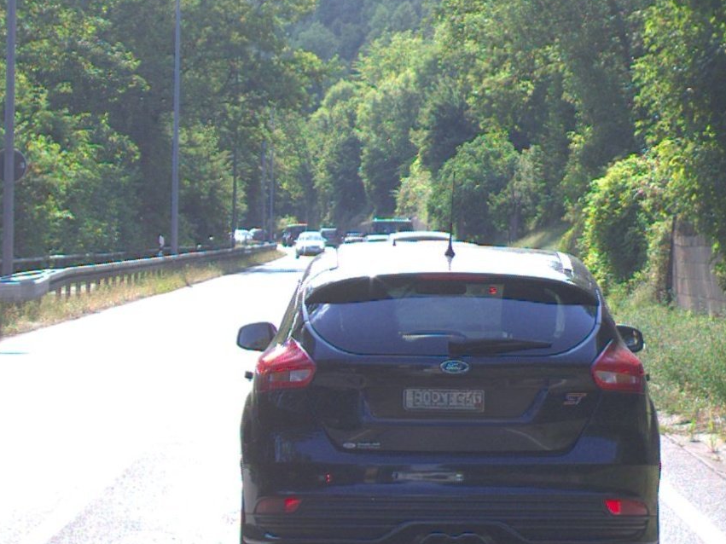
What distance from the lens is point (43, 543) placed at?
561 inches

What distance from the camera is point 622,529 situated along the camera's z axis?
453 inches

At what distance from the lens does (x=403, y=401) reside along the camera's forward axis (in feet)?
38.1

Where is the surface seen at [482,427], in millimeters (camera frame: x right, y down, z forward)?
(474, 612, 11582)

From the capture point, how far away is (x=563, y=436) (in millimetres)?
11668

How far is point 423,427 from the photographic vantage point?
11576mm

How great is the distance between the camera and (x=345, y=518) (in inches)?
456

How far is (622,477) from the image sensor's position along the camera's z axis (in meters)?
11.6

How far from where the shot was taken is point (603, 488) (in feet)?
37.9

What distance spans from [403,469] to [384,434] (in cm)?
19

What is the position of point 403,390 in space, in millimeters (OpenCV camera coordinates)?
(158, 465, 11592)

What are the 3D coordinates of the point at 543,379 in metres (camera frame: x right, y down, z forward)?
(0.72, 0.43, 11.61)

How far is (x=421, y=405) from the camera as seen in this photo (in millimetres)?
11658
